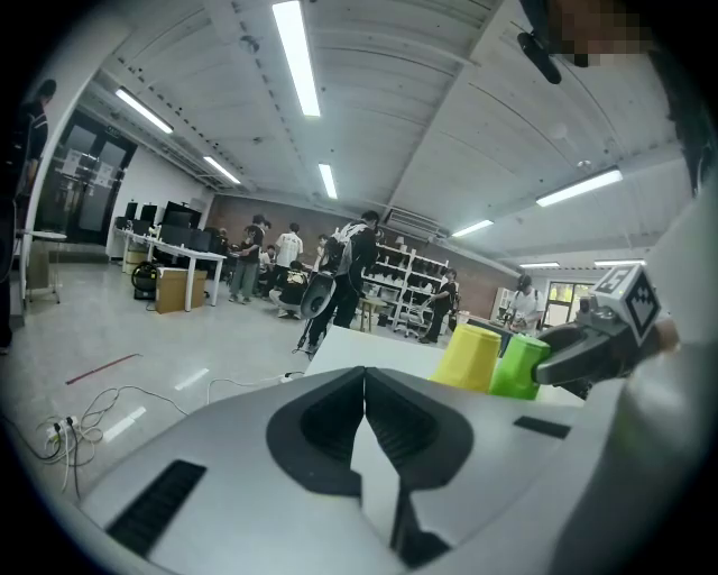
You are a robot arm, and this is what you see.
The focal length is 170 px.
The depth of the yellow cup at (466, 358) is 140 millimetres.
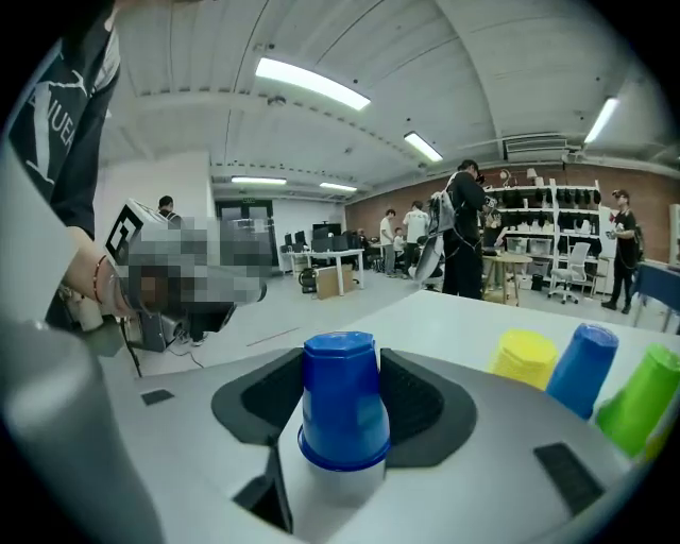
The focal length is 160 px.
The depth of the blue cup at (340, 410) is 65 millimetres.
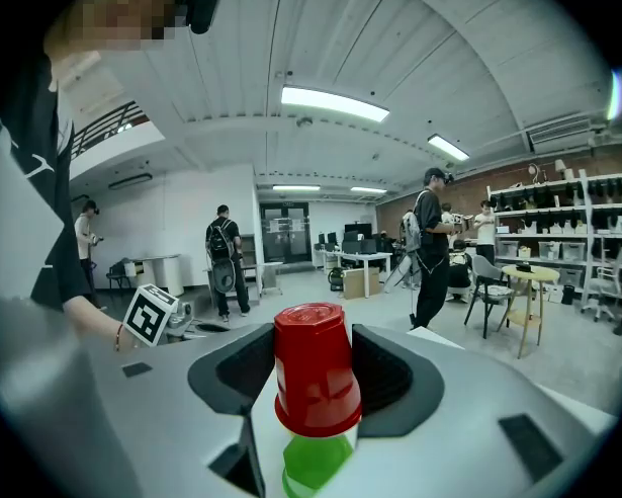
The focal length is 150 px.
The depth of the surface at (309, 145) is 2550 millimetres.
